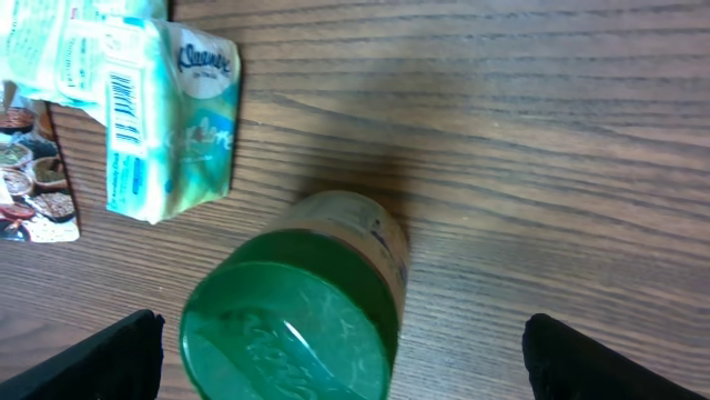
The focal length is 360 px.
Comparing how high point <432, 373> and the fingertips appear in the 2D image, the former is lower.
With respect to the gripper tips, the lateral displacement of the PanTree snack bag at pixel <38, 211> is 0.178 m to the left.
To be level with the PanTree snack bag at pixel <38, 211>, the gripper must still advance 0.106 m.
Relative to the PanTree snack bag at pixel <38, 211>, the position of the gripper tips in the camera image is lower.
